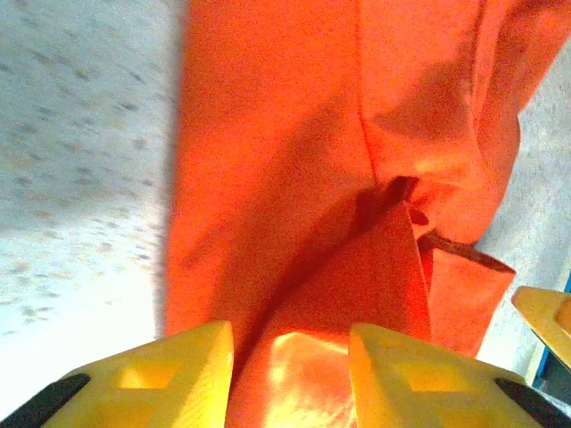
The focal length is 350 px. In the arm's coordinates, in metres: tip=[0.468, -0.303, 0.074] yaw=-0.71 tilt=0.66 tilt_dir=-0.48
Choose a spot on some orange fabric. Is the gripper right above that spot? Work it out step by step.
Orange fabric: pixel (350, 131)
Where the gripper would land: (212, 270)
Gap right in the image ≈ 0.060 m
Gap up in the image ≈ 0.049 m
Image right, in the arm's axes = (cos(yaw), sin(yaw)) = (cos(-0.71), sin(-0.71)) = (0.758, -0.652)
Image up, in the arm's axes = (-sin(yaw), cos(yaw)) = (0.652, 0.758)
Move = gap right × image right + gap up × image up = 0.060 × (0.758, -0.652) + 0.049 × (0.652, 0.758) = (0.077, -0.002) m
Goal = tip + move = (0.468, -0.303) + (0.077, -0.002) = (0.545, -0.305) m
Length of the move = √(0.077² + (-0.002)²) = 0.077 m
Lined up (within 0.02 m)? 0.077 ≥ 0.02, so no
